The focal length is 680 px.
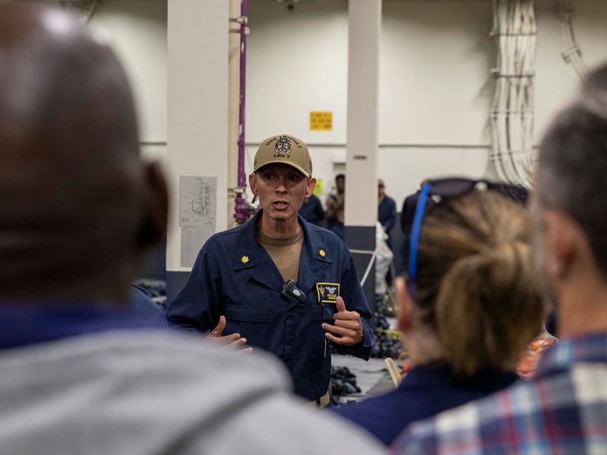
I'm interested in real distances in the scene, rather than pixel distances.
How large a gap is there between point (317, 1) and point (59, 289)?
36.4 ft

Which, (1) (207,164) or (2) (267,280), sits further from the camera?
(1) (207,164)

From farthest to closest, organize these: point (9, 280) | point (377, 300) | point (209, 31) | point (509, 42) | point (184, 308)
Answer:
1. point (509, 42)
2. point (377, 300)
3. point (209, 31)
4. point (184, 308)
5. point (9, 280)

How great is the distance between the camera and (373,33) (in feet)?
22.7

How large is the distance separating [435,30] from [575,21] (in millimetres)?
2211

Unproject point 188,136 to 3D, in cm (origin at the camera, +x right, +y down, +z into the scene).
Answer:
(-78, -62, 461)

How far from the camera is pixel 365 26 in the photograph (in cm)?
694

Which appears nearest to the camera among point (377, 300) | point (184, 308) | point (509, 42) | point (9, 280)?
point (9, 280)

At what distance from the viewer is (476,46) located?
36.6 feet

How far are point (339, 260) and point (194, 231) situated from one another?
6.42 ft

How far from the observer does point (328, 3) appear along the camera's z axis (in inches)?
435

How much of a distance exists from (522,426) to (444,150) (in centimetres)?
1077

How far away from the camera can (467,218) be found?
1157mm

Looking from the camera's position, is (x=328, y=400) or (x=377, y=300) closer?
(x=328, y=400)

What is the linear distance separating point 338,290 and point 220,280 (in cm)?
49

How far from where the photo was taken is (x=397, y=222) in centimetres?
1098

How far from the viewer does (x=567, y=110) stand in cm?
92

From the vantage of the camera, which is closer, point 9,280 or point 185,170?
point 9,280

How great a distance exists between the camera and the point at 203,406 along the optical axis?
54 cm

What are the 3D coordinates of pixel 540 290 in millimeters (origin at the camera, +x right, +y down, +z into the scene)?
(357, 96, 1035)

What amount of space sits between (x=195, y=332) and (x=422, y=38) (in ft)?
31.2

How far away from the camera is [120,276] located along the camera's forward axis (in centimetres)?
65

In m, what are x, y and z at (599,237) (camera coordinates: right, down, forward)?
(0.37, 0.01, 0.86)
